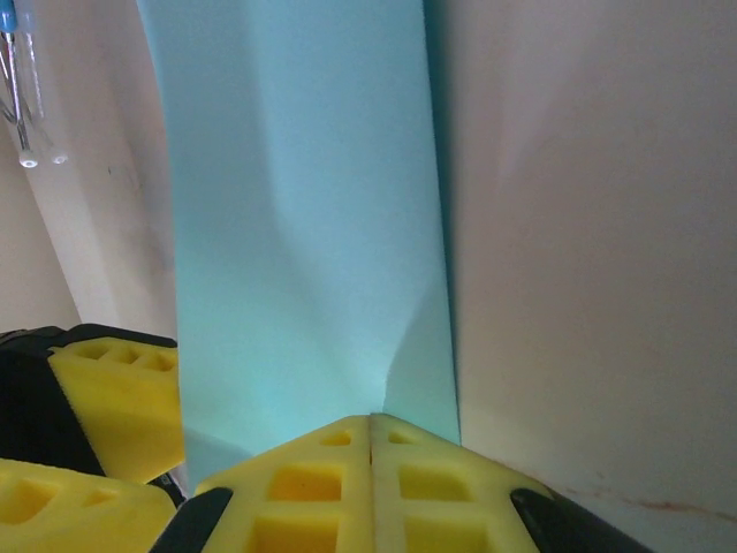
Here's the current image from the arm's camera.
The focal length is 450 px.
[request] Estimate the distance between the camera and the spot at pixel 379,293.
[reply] 77 millimeters
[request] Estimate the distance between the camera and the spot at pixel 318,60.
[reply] 69 millimeters
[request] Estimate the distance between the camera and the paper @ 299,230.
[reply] 87 millimeters
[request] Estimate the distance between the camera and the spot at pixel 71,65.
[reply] 194 millimeters
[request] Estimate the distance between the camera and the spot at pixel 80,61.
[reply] 183 millimeters
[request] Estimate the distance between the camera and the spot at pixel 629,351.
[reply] 49 millimeters
